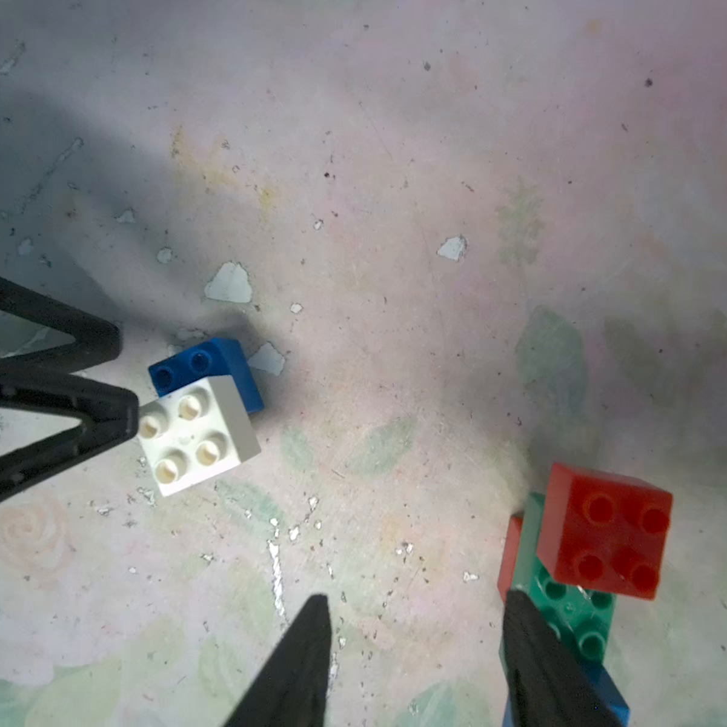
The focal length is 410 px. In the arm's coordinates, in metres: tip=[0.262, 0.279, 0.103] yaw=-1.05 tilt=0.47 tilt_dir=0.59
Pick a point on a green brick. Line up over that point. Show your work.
Green brick: at (569, 604)
Going straight down, the gripper lands at: (414, 494)
Offset right in the image ≈ 0.056 m
Offset up in the image ≈ -0.025 m
Image right, in the arm's axes = (cos(yaw), sin(yaw)) = (cos(-1.05), sin(-1.05)) = (0.498, -0.867)
Image up, in the arm's axes = (-sin(yaw), cos(yaw)) = (0.867, 0.498)
Move = offset right × image right + offset up × image up = 0.056 × (0.498, -0.867) + (-0.025) × (0.867, 0.498) = (0.006, -0.061) m
New position = tip + move = (0.262, 0.279) + (0.006, -0.061) = (0.268, 0.218) m
Length of the move = √(0.006² + (-0.061)²) = 0.061 m
Lined up already (within 0.02 m)? 0.061 ≥ 0.02, so no
